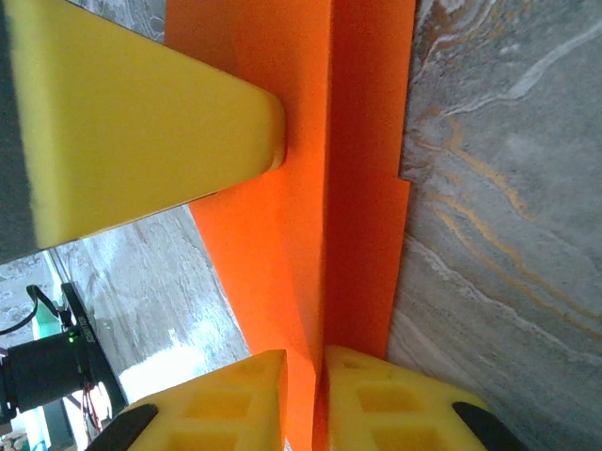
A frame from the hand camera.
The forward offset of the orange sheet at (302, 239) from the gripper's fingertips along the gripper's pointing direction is 1.2 cm.
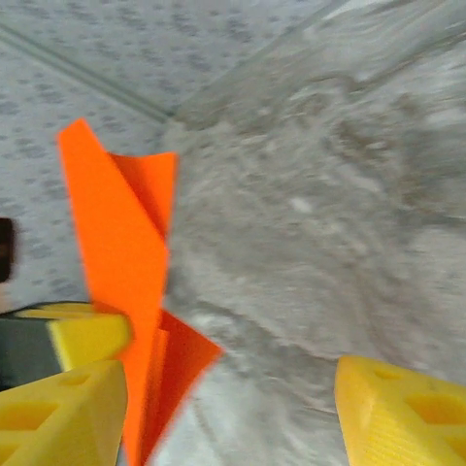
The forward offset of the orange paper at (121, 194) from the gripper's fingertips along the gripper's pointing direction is 13.0 cm.
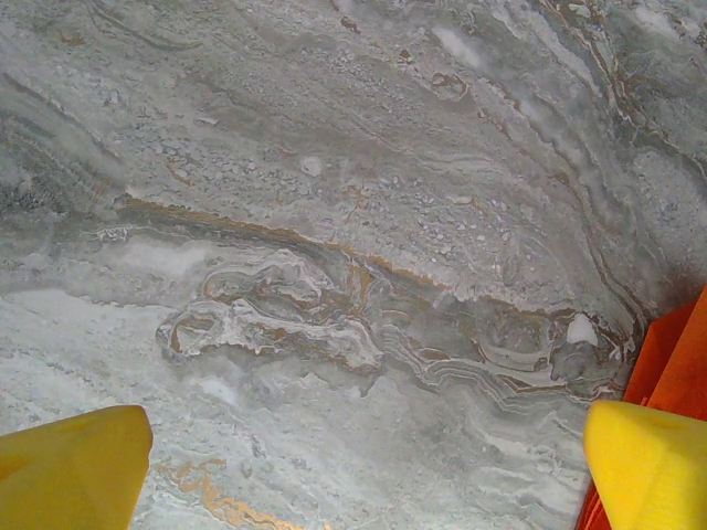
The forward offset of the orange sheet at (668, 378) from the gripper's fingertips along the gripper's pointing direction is 12.5 cm.
